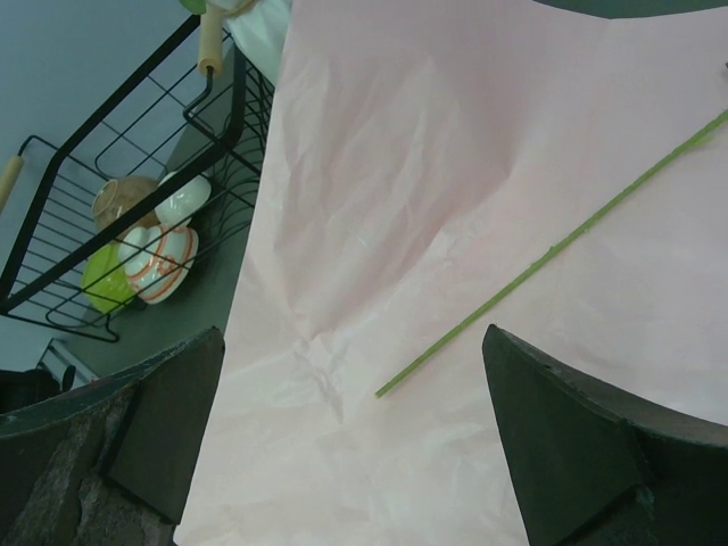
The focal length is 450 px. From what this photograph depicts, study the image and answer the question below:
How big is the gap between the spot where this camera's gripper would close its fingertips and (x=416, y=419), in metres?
0.228

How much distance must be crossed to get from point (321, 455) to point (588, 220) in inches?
11.43

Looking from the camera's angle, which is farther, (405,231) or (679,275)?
(405,231)

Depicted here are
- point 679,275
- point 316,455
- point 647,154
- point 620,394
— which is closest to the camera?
point 620,394

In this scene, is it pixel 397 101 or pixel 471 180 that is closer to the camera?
pixel 397 101

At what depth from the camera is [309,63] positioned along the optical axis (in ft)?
1.103

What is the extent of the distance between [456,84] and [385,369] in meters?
0.246

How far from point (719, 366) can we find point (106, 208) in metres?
0.739

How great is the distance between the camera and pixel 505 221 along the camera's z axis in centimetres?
37.8

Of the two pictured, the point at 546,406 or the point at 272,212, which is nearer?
the point at 546,406

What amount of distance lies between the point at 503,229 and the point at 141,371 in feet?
1.080

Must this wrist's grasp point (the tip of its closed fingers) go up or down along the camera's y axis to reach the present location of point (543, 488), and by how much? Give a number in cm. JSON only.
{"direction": "down", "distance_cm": 2.9}

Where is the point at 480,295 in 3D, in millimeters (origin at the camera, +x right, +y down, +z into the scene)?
(96, 15, 366)

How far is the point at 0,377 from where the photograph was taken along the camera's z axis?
45.5 centimetres

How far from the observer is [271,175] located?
14.41 inches

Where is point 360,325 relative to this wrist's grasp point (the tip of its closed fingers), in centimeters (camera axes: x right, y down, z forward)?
(0.0, 2.4, 25.5)

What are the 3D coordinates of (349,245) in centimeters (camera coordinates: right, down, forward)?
(-1.2, -2.8, 38.9)

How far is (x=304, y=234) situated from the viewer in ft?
1.261

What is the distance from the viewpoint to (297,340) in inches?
16.01

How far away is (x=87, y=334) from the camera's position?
25.28 inches

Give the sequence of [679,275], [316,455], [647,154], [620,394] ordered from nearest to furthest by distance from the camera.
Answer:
[620,394] → [679,275] → [647,154] → [316,455]

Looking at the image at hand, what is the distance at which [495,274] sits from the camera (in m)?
0.365

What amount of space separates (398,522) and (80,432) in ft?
1.009

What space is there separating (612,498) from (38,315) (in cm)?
78.8

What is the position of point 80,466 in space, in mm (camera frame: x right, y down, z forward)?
(-47, 31, 73)

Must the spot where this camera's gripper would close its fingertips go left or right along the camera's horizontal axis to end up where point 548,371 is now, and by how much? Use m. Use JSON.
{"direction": "right", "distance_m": 0.047}

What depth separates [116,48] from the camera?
2.418ft
